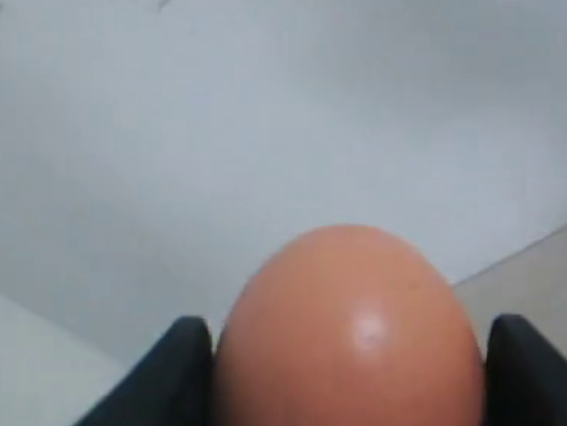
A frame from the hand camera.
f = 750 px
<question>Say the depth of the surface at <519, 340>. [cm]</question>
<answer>about 10.4cm</answer>
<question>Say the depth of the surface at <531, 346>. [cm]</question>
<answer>about 10.2cm</answer>
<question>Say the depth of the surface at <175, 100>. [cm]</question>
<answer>about 55.0cm</answer>
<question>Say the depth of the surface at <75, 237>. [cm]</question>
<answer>about 70.8cm</answer>
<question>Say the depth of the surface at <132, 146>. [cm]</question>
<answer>about 59.7cm</answer>
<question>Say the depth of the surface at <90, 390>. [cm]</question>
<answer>about 85.3cm</answer>
